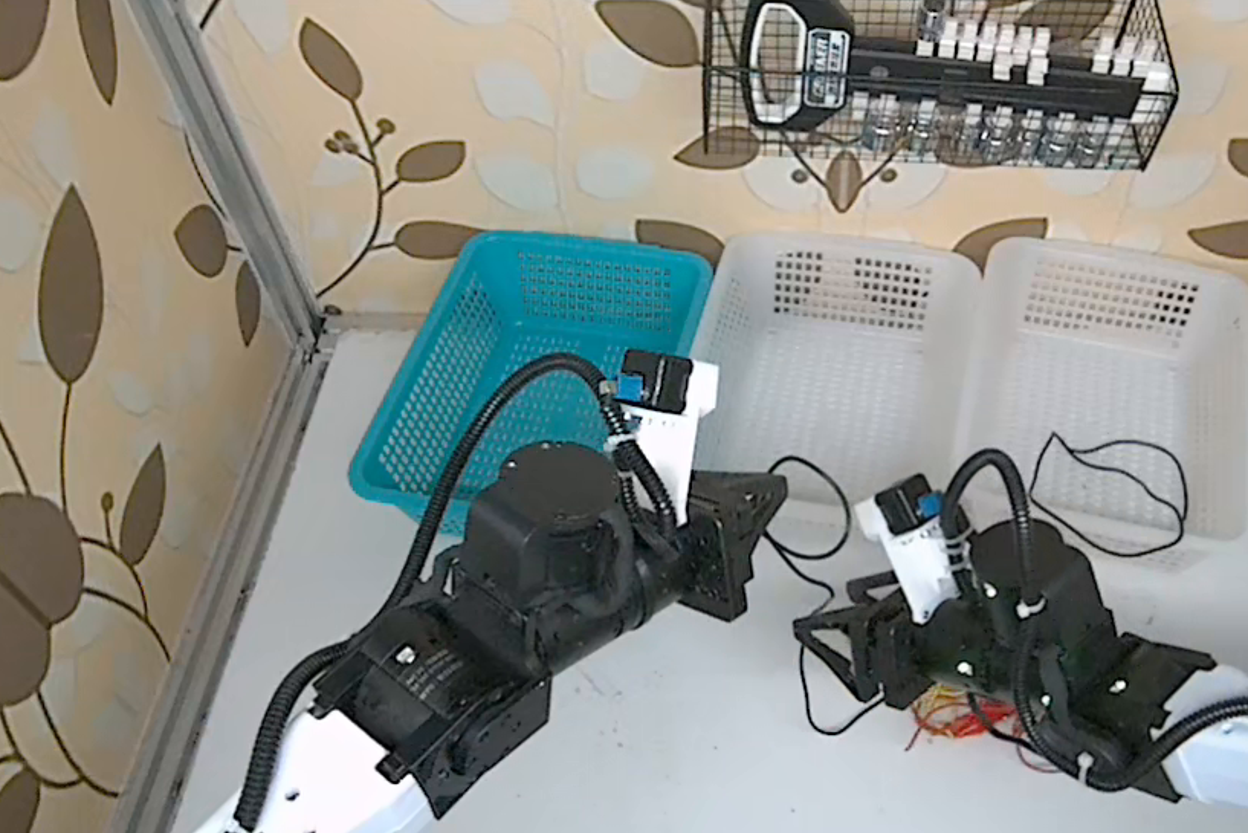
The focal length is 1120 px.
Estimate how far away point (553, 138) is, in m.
1.07
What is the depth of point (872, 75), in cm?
86.1
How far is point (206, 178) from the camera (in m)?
1.08
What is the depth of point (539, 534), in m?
0.50
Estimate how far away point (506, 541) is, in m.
0.49
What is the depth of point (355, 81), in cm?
104.0
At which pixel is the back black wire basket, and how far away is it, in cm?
(837, 31), 83.4 cm
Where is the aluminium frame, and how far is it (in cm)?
(210, 89), 102.8 cm
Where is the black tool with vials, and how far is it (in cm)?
(978, 86), 83.8 cm
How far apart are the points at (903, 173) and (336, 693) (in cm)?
79.6
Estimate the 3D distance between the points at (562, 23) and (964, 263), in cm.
44.9
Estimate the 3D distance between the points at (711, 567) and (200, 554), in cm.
70.6
